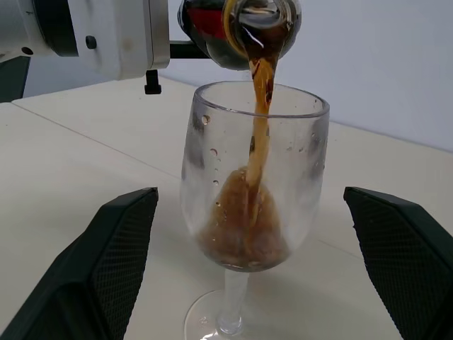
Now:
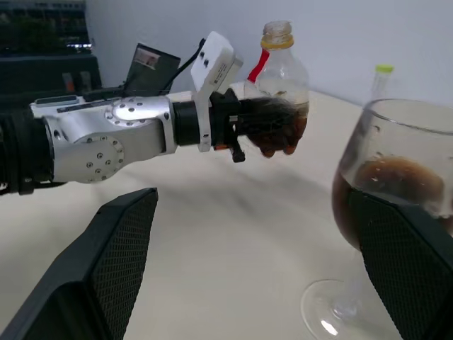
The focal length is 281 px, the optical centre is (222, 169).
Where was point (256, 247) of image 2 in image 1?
hidden
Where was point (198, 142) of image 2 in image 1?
moved
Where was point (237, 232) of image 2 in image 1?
hidden
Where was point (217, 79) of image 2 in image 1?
moved
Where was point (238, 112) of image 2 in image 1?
moved
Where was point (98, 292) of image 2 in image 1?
on the gripper
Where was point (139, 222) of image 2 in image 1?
on the gripper
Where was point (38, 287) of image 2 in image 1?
on the gripper
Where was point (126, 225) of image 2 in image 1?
on the gripper
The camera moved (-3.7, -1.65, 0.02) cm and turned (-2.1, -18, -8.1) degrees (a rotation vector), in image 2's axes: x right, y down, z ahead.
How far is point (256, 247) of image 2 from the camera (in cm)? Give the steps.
Match in image 1: hidden, so can't triangulate
Estimated depth: about 29.5 cm
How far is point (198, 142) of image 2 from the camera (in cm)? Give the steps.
Match in image 1: it moved, so can't triangulate
Estimated depth: about 29.8 cm
